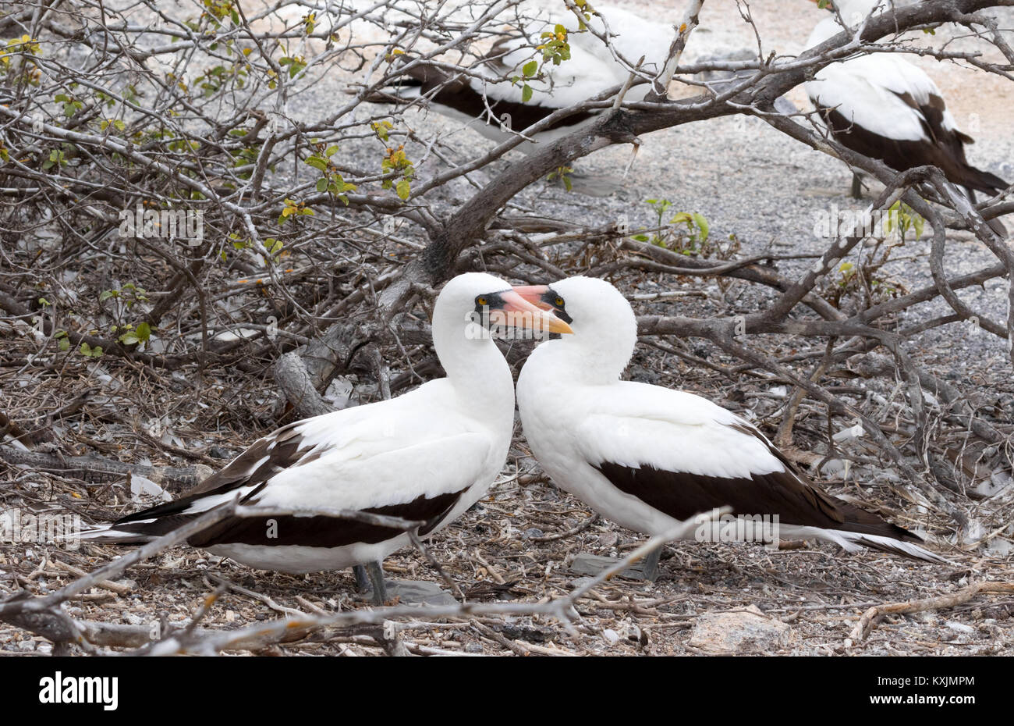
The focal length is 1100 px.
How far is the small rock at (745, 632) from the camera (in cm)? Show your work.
Endpoints: (687, 643), (791, 638)
Actual size: about 31.3 cm
Size in the image = sqrt((791 - 687)^2 + (643 - 638)^2) = 104 px
Depth = focal length * actual size / size in the image = 1100 * 31.3 / 104 = 331.1 cm
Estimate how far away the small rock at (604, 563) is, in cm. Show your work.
Endpoints: (569, 562), (643, 570)
Actual size: about 27.8 cm
Size in the image = sqrt((643 - 569)^2 + (570 - 562)^2) = 74 px
Depth = focal length * actual size / size in the image = 1100 * 27.8 / 74 = 413.2 cm
